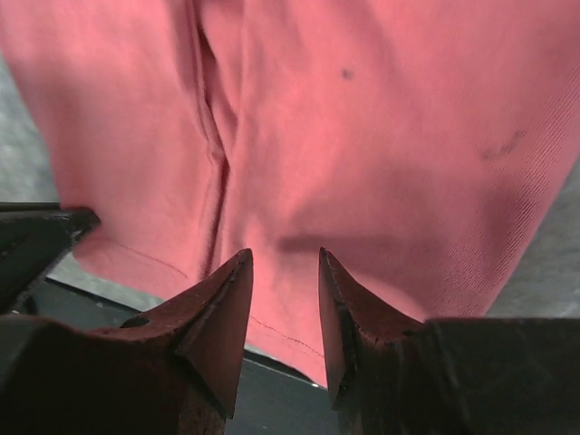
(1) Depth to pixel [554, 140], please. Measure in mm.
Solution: About 100 millimetres.
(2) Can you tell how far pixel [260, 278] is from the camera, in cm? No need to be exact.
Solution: About 18 centimetres.
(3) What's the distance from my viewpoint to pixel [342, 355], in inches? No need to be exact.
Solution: About 3 inches.
